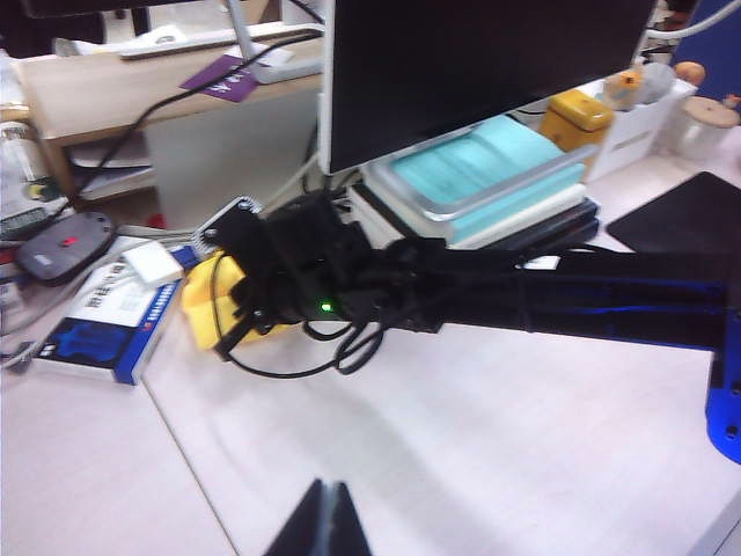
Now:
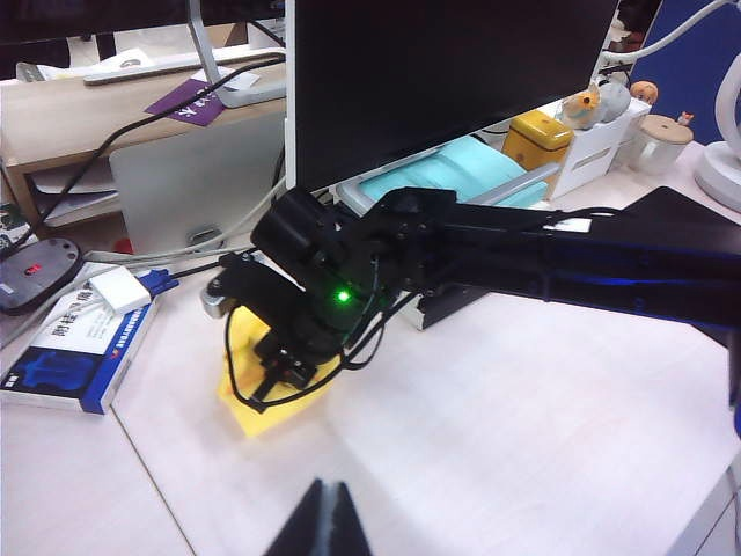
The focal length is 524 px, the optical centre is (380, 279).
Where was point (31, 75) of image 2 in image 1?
[68, 51]
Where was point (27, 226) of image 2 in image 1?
[64, 199]
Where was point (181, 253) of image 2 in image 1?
hidden
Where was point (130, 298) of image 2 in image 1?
[162, 272]
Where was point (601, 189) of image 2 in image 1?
[639, 173]
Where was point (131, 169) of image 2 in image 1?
[165, 144]
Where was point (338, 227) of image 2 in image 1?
moved
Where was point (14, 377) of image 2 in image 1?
[49, 346]
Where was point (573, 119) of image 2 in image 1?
[614, 100]
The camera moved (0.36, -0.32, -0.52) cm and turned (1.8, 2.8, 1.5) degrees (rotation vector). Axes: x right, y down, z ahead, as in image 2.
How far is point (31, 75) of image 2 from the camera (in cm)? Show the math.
Match in image 1: (68, 51)
Lens distortion: small
Corrected for the turn = (68, 51) rotated by (-1.8, -2.8, -1.5) degrees = (31, 72)
Disparity in y = 72 - 75 = -3 px, too small to triangulate
Depth: about 83.7 cm
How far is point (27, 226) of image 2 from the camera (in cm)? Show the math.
Match in image 1: (64, 199)
Lens distortion: small
Corrected for the turn = (64, 199) rotated by (-1.8, -2.8, -1.5) degrees = (28, 222)
Disparity in y = 222 - 226 = -4 px, too small to triangulate
Depth: about 60.4 cm
